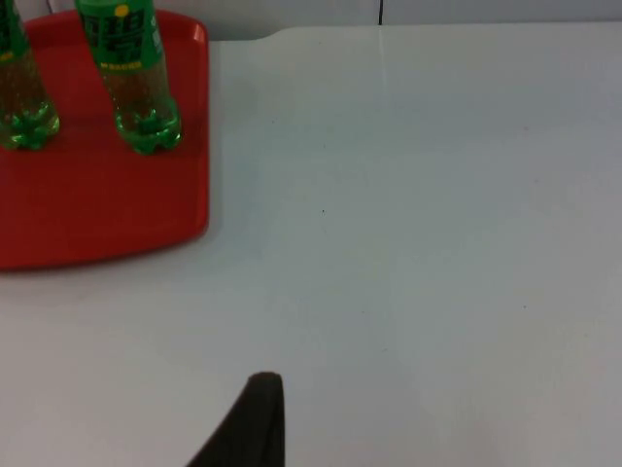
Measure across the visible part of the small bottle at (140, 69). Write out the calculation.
Real span: about 5.5 cm
Edge pixels: (103, 79), (165, 63)
Span in pixels = sqrt((165 - 103)^2 + (79 - 63)^2) = 64 px
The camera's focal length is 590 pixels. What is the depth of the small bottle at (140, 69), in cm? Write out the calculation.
Depth = focal length * real span / span in pixels = 590 * 5.5 / 64 = 50.7 cm
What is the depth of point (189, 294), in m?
0.473
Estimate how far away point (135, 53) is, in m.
0.495
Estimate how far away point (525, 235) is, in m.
0.506
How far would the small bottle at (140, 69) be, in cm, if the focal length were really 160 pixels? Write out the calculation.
Depth = focal length * real span / span in pixels = 160 * 5.5 / 64 = 13.8 cm
